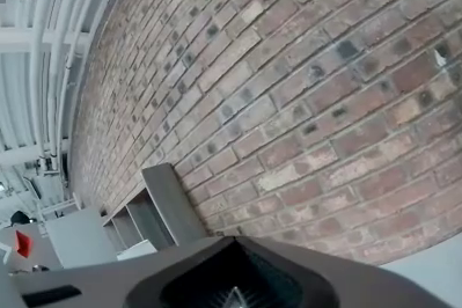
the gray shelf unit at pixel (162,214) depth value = 54.2 centimeters
